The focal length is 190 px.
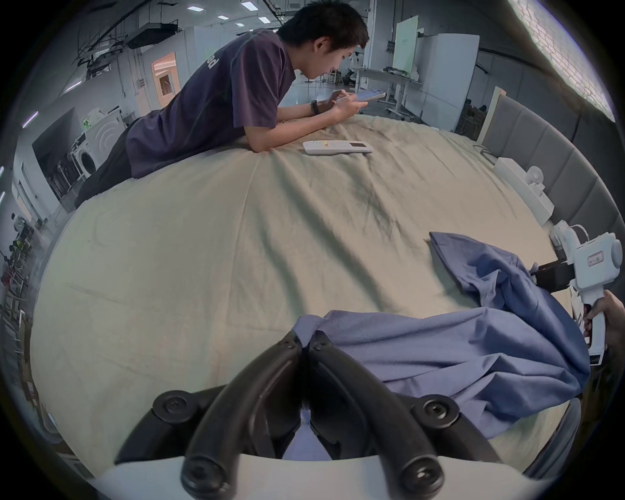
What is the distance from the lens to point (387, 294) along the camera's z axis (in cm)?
17.6

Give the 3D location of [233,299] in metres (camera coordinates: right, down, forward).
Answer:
(-0.079, 0.049, 0.172)

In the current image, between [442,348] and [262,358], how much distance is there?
173 millimetres

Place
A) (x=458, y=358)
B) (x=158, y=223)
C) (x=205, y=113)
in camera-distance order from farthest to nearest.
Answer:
1. (x=205, y=113)
2. (x=158, y=223)
3. (x=458, y=358)

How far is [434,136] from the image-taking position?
20.48 inches

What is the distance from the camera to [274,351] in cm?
7.8

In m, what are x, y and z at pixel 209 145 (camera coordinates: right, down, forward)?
(-0.264, -0.268, 0.382)

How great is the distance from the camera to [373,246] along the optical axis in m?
0.21

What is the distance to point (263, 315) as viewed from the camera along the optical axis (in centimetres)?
16.3

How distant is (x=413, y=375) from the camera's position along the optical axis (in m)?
0.13

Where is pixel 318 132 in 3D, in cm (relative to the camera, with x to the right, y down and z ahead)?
(1.7, -31.5, 43.6)

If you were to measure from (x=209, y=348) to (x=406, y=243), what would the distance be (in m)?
0.25

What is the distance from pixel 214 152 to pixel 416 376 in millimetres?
549

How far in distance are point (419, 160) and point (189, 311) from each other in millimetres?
523

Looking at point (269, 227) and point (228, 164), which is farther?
point (228, 164)

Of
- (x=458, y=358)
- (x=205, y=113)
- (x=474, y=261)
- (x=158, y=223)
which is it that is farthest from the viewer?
(x=205, y=113)

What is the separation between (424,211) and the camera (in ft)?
0.84

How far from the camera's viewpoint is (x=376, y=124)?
51.7 centimetres

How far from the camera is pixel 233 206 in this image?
0.25 m

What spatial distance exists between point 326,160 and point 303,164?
0.05m

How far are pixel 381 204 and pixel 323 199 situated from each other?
3.40 inches

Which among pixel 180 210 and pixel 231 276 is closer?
pixel 231 276

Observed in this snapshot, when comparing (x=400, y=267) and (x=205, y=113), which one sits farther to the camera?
(x=205, y=113)
